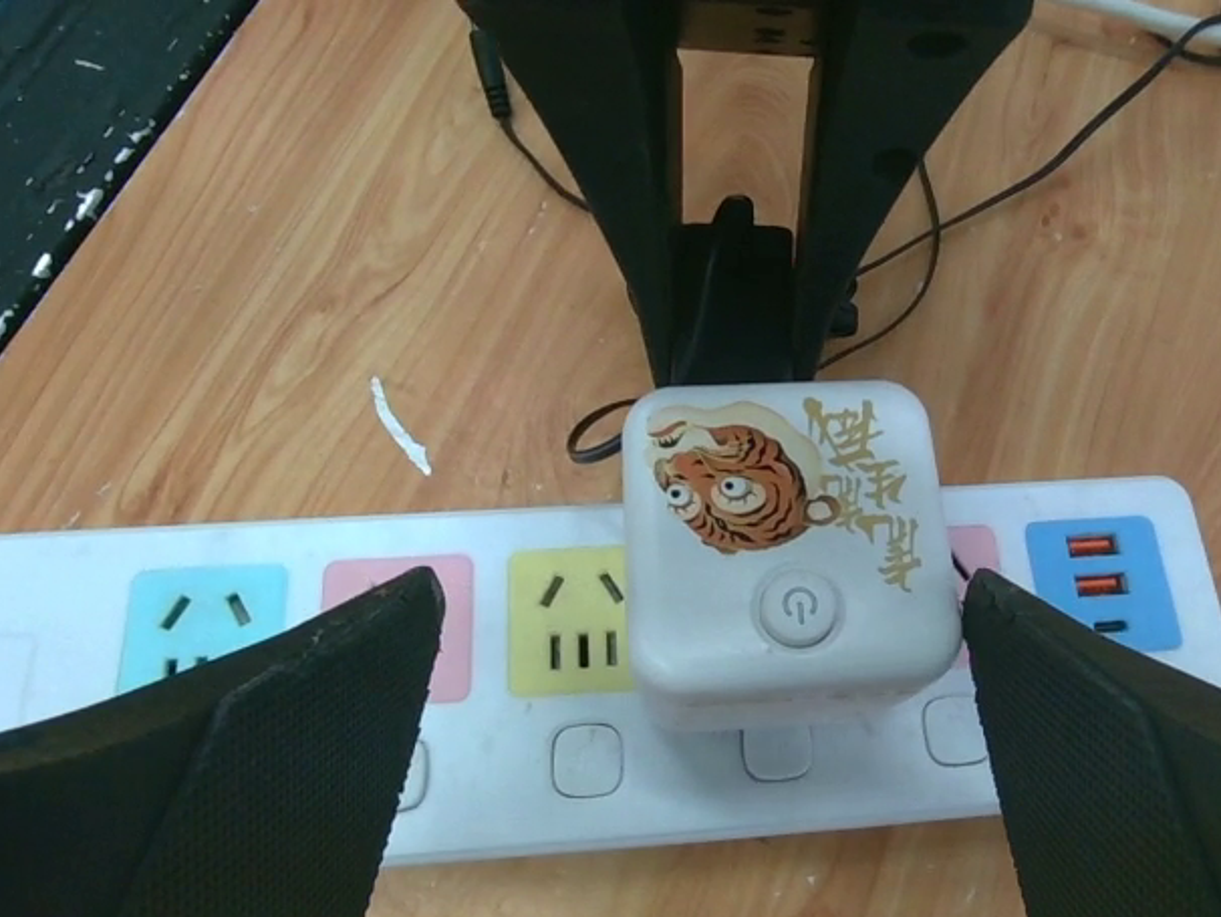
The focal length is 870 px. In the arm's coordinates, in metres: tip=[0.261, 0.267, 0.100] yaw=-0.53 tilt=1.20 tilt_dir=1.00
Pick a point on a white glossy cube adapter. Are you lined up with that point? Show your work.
White glossy cube adapter: pixel (792, 569)
Going straight down, the gripper lands at: (699, 592)
Offset right in the picture ~ 0.015 m
Offset up in the picture ~ 0.003 m
Picture right, in the arm's axes = (cos(yaw), sin(yaw)) = (cos(-0.53), sin(-0.53)) = (0.863, -0.506)
Picture up, in the arm's axes = (-sin(yaw), cos(yaw)) = (0.506, 0.863)
Move = offset right * picture right + offset up * picture up = 0.015 * (0.863, -0.506) + 0.003 * (0.506, 0.863) = (0.014, -0.005) m
Goal = tip + move = (0.261, 0.267) + (0.014, -0.005) = (0.275, 0.262) m
Length of the move = sqrt(0.014**2 + (-0.005)**2) = 0.015 m
Lined up (within 0.02 m)? 0.015 < 0.02, so yes
